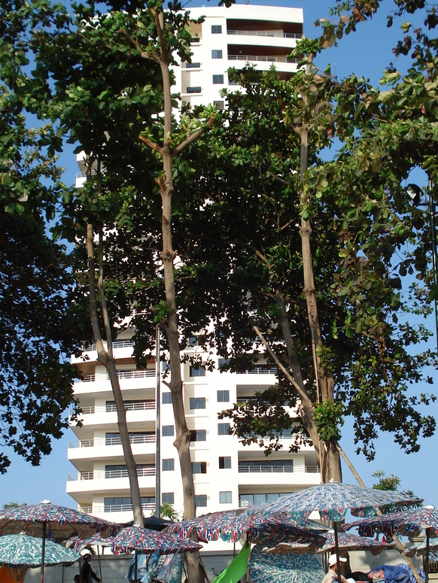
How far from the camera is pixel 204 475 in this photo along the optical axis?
52.3m

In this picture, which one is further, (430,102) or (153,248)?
(153,248)

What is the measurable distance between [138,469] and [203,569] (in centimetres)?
3820

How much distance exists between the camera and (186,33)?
16.5 m

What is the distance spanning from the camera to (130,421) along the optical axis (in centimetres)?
5372

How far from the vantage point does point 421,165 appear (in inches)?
539

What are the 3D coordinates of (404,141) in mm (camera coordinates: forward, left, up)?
(11681, -2810, 2254)

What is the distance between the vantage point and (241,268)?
2055 centimetres

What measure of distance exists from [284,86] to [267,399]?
30.3 ft

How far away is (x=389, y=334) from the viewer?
18759mm

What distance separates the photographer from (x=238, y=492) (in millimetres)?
52554

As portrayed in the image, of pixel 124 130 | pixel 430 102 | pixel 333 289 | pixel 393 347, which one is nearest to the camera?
pixel 430 102

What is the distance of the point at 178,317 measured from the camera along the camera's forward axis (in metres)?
22.3

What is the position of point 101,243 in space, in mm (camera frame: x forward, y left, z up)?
(18717, 2877, 1170)

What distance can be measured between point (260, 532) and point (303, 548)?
7302 mm

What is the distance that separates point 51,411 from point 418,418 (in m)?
9.39

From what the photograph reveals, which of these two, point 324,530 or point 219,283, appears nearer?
point 324,530

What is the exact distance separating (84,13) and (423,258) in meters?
9.34

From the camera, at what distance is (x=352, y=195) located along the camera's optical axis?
12307 mm

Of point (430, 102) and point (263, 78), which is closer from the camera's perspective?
point (430, 102)

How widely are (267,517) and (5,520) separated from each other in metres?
4.26

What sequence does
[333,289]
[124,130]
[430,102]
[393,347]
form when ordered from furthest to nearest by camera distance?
[393,347] → [124,130] → [333,289] → [430,102]

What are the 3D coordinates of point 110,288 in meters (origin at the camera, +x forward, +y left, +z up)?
(19.86, 2.85, 0.07)
